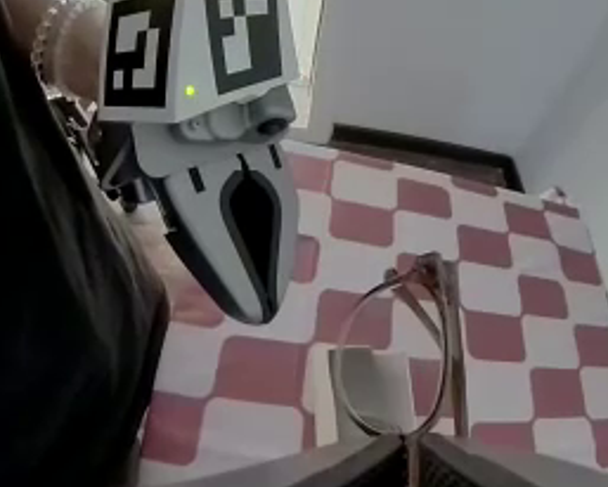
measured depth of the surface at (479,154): 160.0cm.
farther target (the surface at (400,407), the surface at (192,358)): The surface at (192,358).
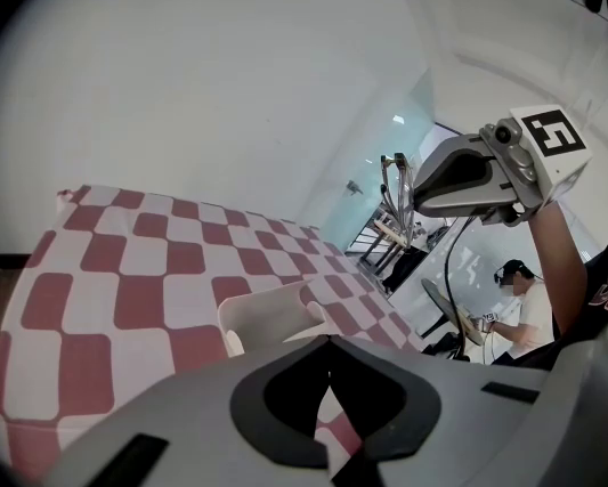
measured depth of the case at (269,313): 25.4cm.
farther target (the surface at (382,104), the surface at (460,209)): The surface at (382,104).
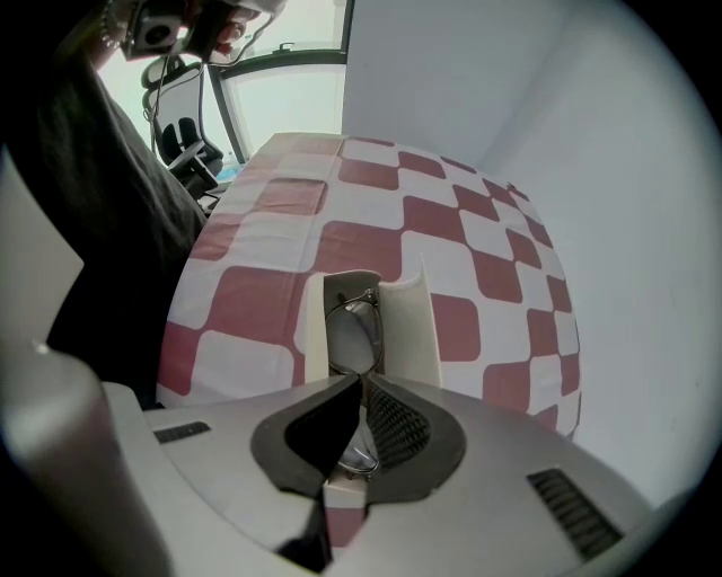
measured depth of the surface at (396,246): 17.6cm.
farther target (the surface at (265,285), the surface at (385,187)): The surface at (385,187).
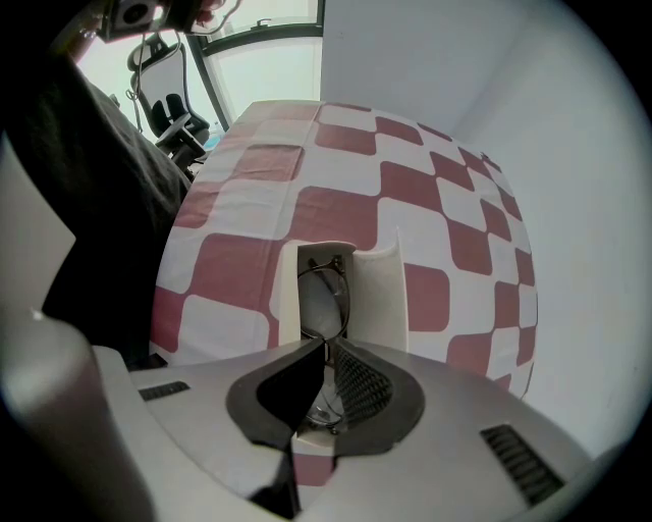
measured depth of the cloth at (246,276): 13.0cm.
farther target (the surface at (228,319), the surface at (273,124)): The surface at (273,124).
